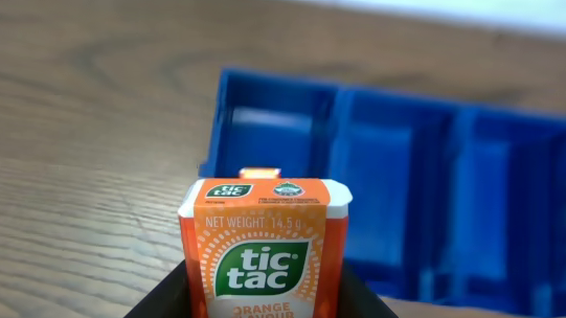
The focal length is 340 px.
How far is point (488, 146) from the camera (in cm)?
34.5
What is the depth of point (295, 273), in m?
0.077
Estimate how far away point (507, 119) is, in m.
0.277
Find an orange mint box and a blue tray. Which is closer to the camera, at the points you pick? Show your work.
Orange mint box: at (263, 225), depth ≈ 7.4 cm
Blue tray: at (466, 175), depth ≈ 26.2 cm
Compare the depths: 7.4 < 26.2
Closer to the camera: orange mint box
